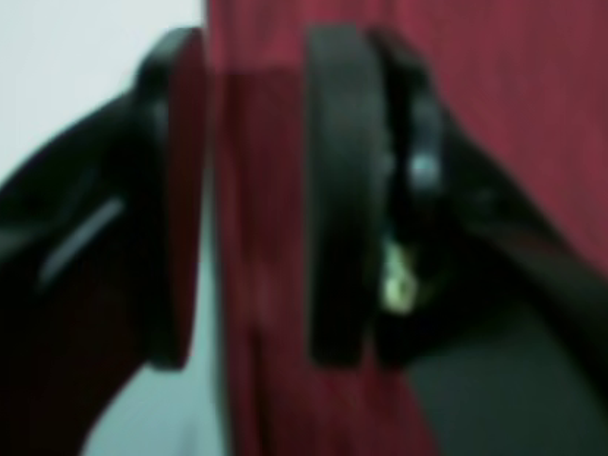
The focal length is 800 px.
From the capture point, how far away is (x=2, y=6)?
20.9 centimetres

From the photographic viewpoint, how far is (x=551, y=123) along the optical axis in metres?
0.180

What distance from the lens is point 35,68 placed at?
204 millimetres

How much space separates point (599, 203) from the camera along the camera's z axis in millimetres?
176

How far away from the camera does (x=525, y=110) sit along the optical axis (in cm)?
18.1

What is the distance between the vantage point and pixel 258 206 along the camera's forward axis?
18.1 cm

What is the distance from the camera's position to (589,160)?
178 mm

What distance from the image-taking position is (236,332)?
18.2 cm
